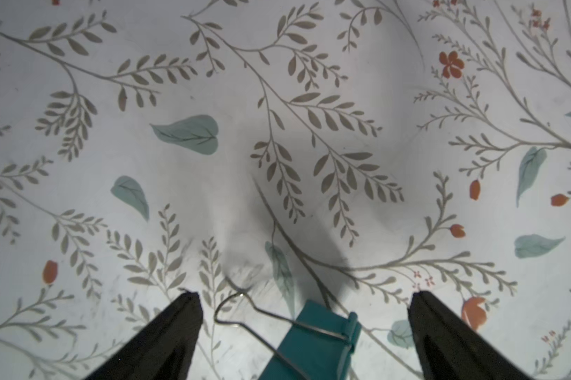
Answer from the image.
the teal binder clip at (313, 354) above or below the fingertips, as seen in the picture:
Below.
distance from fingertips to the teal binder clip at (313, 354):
17 mm.
